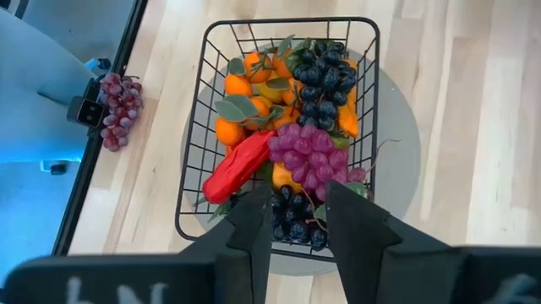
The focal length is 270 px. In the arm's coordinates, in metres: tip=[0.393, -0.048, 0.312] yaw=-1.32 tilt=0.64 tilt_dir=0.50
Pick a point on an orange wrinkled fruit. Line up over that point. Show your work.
Orange wrinkled fruit: at (230, 131)
Going straight down, the gripper lands at: (313, 213)
Error right in the picture ≈ -0.104 m
Error up in the picture ≈ 0.105 m
Picture right, in the arm's axes = (cos(yaw), sin(yaw)) = (cos(-1.32), sin(-1.32)) = (0.248, -0.969)
Picture up, in the arm's axes = (-sin(yaw), cos(yaw)) = (0.969, 0.248)
Move = error right × picture right + error up × picture up = -0.104 × (0.248, -0.969) + 0.105 × (0.969, 0.248) = (0.076, 0.127) m
New position = tip + move = (0.393, -0.048) + (0.076, 0.127) = (0.469, 0.079) m
Length of the move = √(0.076² + 0.127²) = 0.148 m
Lined up before the move (within 0.02 m)? 0.148 ≥ 0.02, so no
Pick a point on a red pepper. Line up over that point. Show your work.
Red pepper: at (245, 160)
Going straight down, the gripper lands at: (313, 213)
Error right in the picture ≈ -0.086 m
Error up in the picture ≈ 0.068 m
Picture right, in the arm's axes = (cos(yaw), sin(yaw)) = (cos(-1.32), sin(-1.32)) = (0.248, -0.969)
Picture up, in the arm's axes = (-sin(yaw), cos(yaw)) = (0.969, 0.248)
Move = error right × picture right + error up × picture up = -0.086 × (0.248, -0.969) + 0.068 × (0.969, 0.248) = (0.045, 0.100) m
New position = tip + move = (0.393, -0.048) + (0.045, 0.100) = (0.438, 0.052) m
Length of the move = √(0.045² + 0.100²) = 0.110 m
Lined up before the move (within 0.02 m)? 0.110 ≥ 0.02, so no
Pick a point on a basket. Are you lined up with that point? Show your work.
Basket: at (359, 35)
Going straight down, the gripper lands at: (313, 213)
Error right in the picture ≈ 0.083 m
Error up in the picture ≈ 0.293 m
Picture right, in the arm's axes = (cos(yaw), sin(yaw)) = (cos(-1.32), sin(-1.32)) = (0.248, -0.969)
Picture up, in the arm's axes = (-sin(yaw), cos(yaw)) = (0.969, 0.248)
Move = error right × picture right + error up × picture up = 0.083 × (0.248, -0.969) + 0.293 × (0.969, 0.248) = (0.305, -0.008) m
New position = tip + move = (0.393, -0.048) + (0.305, -0.008) = (0.698, -0.056) m
Length of the move = √(0.305² + (-0.008)²) = 0.305 m
Lined up (within 0.02 m)? 0.305 ≥ 0.02, so no
